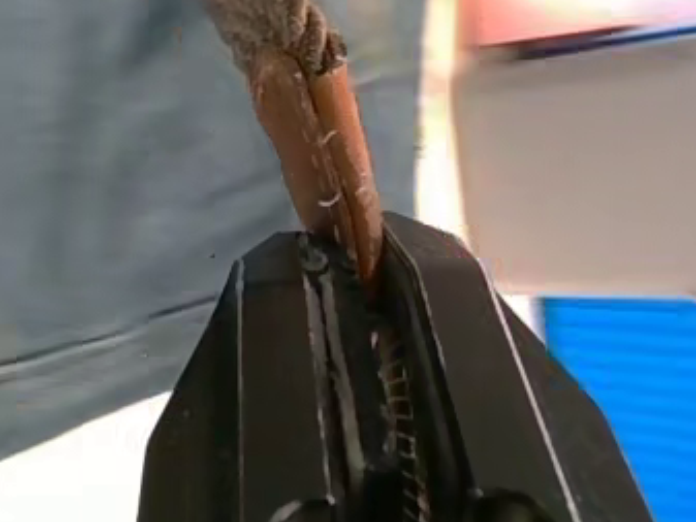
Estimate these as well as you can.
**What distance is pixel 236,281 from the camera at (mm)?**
Somewhere near 74 mm.

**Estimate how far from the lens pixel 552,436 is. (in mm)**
63 mm.

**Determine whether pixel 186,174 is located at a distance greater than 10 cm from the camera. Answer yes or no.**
Yes.

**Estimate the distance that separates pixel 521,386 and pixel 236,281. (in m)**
That's roughly 0.026 m.

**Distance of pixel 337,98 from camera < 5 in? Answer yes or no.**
Yes.

